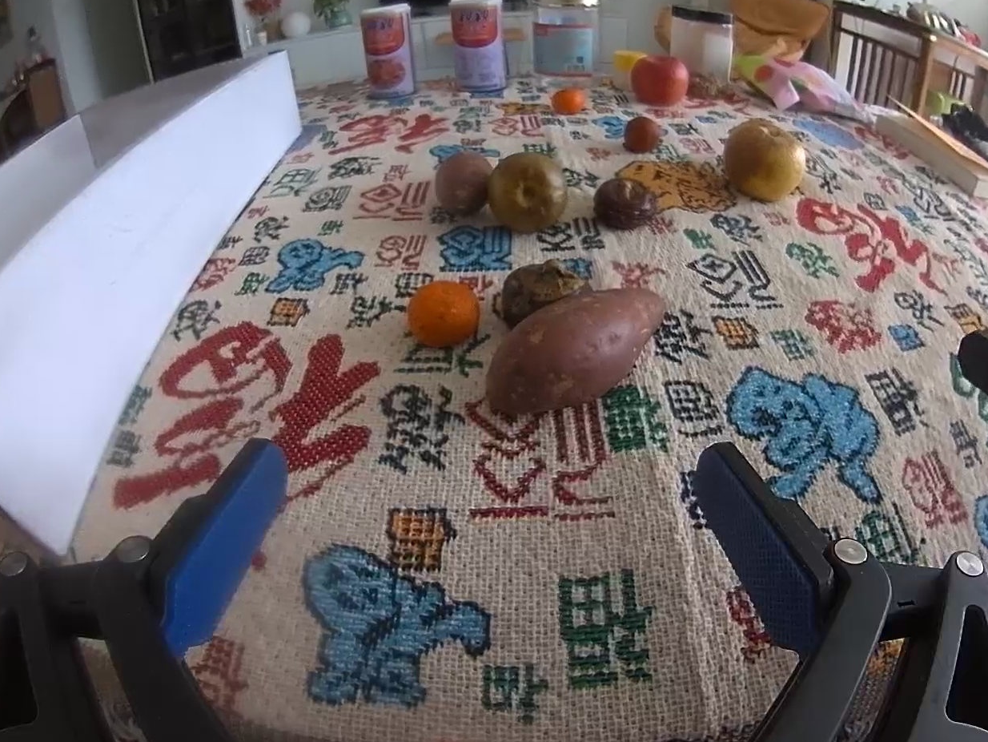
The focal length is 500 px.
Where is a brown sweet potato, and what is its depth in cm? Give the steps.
Pixel: (568, 352)
Opposite edges: (565, 298), (585, 402)
Size in the image = sqrt((585 - 565)^2 + (402 - 298)^2) = 106 px
Actual size: about 4.0 cm
Distance = focal length * actual size / size in the image = 500 * 4.0 / 106 = 18.9 cm
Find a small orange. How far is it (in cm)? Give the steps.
Pixel: (443, 312)
Opposite edges: (407, 314), (479, 314)
Size in the image = 479 - 407 = 72 px
Actual size: about 3.2 cm
Distance = focal length * actual size / size in the image = 500 * 3.2 / 72 = 22.2 cm
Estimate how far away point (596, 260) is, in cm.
27.3
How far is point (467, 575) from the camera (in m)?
0.141
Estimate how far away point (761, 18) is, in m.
1.898
